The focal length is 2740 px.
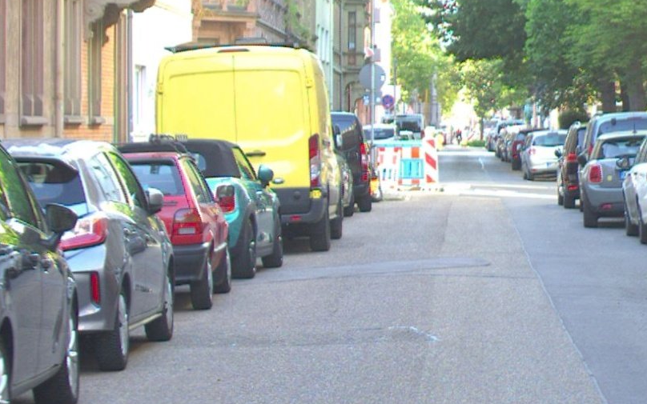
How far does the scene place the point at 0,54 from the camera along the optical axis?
1415 inches

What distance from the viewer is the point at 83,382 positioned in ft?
48.1

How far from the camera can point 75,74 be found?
4229cm

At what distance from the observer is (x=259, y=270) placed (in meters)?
25.6

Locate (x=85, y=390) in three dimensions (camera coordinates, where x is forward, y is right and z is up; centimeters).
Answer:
(1487, -128, -101)

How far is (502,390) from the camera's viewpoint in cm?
1650

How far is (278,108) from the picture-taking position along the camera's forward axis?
32732 mm

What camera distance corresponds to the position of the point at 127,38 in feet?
158

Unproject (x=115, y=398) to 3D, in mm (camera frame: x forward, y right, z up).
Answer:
(16367, -1226, -1161)

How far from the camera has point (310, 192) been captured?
32.7 meters

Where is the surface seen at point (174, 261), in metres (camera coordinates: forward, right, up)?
(18.51, -1.00, -0.40)

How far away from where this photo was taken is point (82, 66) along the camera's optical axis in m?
42.9
